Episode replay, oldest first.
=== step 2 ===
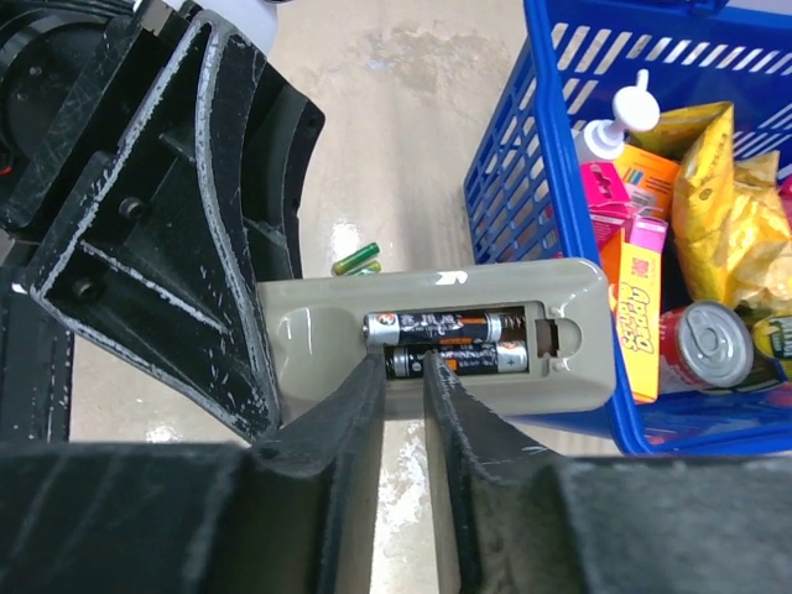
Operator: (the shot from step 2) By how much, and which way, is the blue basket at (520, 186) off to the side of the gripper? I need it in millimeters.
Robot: 81 millimeters right
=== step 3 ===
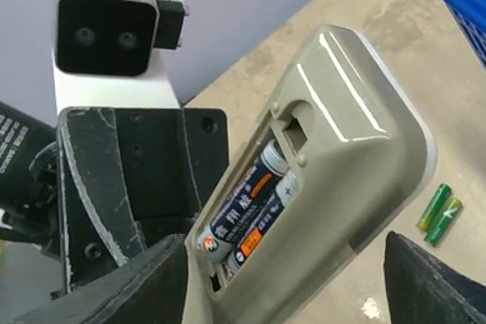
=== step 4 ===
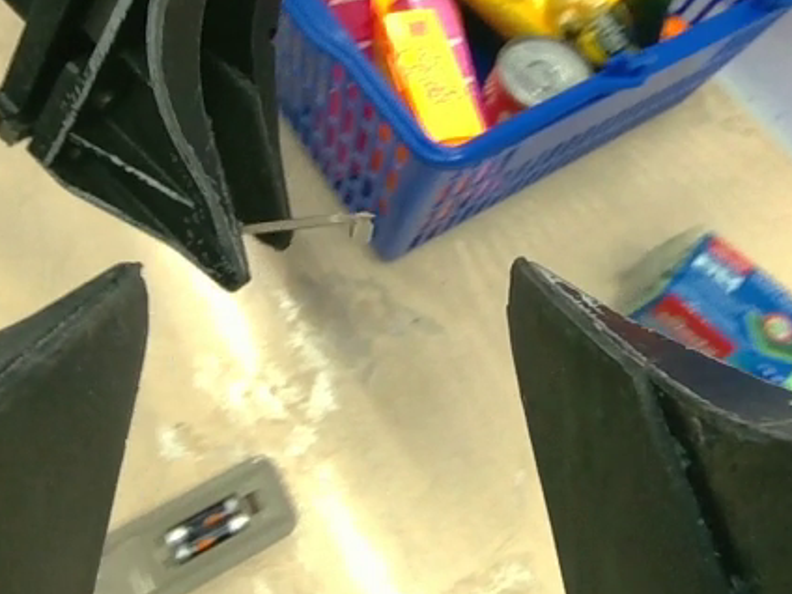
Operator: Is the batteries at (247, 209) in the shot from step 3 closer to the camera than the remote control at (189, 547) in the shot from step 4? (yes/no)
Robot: yes
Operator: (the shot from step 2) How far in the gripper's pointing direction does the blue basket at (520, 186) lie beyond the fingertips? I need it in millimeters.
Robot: 199 millimeters
